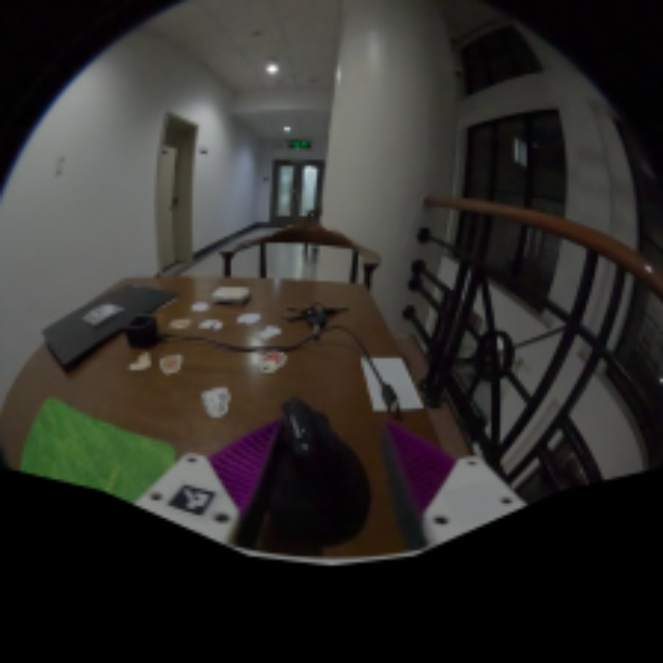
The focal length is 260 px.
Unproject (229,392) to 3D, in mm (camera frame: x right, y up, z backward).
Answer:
(-115, -69, -269)

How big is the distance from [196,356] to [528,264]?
4513 mm

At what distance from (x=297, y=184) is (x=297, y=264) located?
3.491 metres

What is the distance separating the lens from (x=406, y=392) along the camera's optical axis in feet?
0.981

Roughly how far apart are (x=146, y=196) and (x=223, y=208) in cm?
243.7

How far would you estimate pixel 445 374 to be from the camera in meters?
1.058

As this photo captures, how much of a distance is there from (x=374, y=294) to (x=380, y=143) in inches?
34.70

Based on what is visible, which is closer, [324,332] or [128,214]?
[324,332]

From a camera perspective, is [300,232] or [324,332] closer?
[324,332]

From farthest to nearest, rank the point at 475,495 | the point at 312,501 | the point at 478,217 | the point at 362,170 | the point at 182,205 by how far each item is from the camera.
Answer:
1. the point at 182,205
2. the point at 362,170
3. the point at 478,217
4. the point at 312,501
5. the point at 475,495

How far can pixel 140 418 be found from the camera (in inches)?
8.10

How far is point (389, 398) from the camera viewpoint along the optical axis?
27.6 centimetres

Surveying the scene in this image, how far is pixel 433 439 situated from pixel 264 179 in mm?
7034

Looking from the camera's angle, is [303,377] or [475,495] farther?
[303,377]

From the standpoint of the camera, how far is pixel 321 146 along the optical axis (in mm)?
5345

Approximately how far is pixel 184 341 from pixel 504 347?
821 millimetres

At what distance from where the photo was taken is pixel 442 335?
42.18 inches

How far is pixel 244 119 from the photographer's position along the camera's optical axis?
3.415 metres

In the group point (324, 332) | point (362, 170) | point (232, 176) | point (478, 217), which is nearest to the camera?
point (324, 332)

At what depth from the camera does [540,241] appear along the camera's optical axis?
283.6cm

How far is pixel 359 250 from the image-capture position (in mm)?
1108

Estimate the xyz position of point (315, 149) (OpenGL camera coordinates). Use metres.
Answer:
(-0.424, 4.585, -5.378)

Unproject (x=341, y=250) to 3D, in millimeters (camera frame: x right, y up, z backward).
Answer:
(62, 508, -1584)
